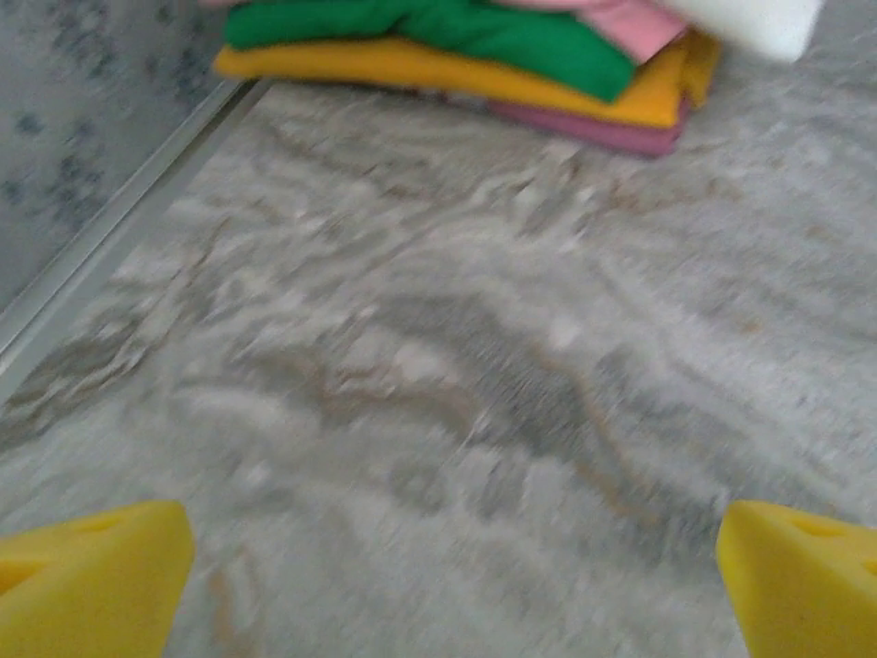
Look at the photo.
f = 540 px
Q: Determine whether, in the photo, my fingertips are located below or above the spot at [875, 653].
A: above
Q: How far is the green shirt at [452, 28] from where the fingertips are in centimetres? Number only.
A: 21.8
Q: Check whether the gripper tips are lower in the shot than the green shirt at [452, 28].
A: yes
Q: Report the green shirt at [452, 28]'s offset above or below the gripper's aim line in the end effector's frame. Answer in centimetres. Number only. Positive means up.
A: 9.0
